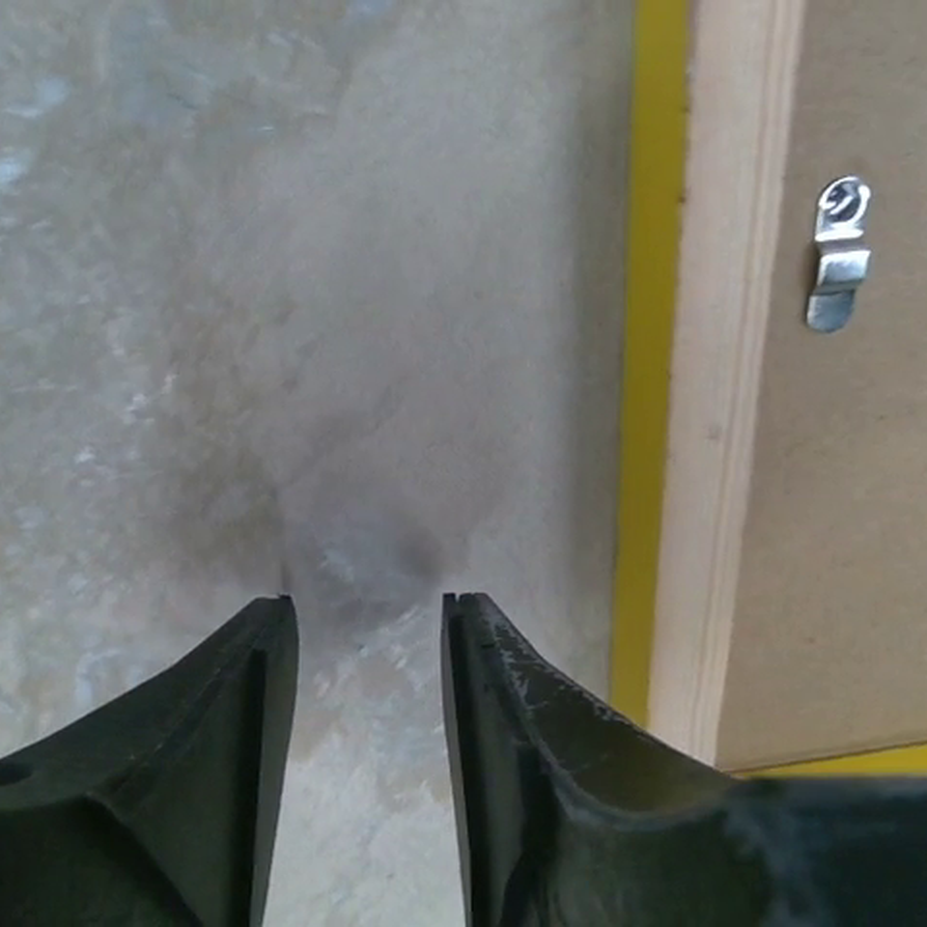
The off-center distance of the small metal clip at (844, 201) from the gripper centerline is 8 cm right.
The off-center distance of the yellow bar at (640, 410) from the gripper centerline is 5 cm right.
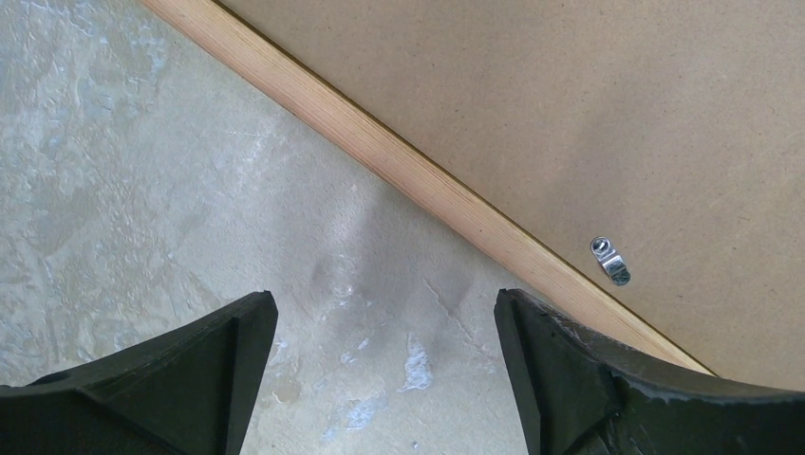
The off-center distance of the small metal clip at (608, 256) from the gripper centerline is 9 cm right.
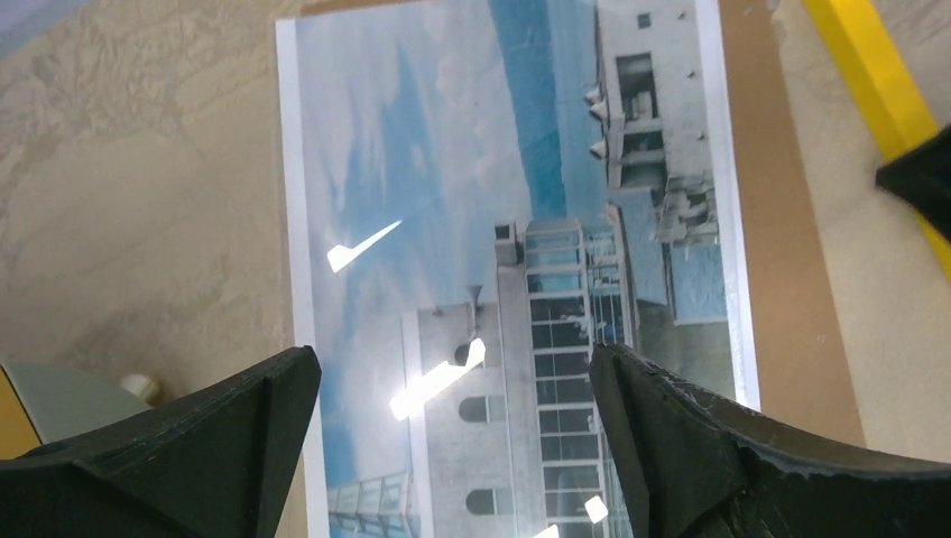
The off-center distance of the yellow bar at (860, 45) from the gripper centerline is 24 cm right.
